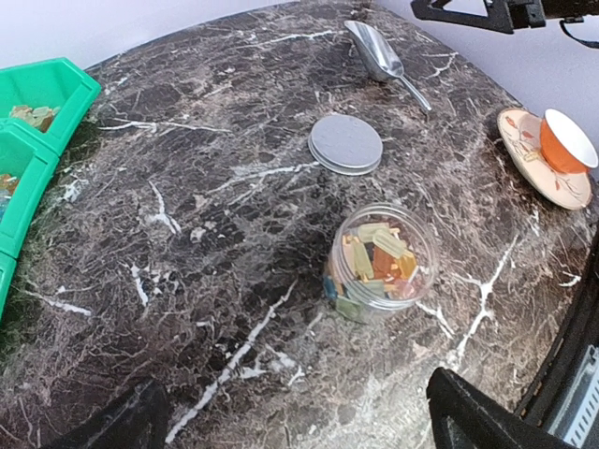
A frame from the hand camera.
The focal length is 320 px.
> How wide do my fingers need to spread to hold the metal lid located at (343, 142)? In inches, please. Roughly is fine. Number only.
3
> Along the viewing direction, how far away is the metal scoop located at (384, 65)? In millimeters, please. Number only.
396
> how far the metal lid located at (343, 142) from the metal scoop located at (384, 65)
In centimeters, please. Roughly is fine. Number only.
16
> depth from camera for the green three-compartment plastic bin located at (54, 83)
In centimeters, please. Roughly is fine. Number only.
31
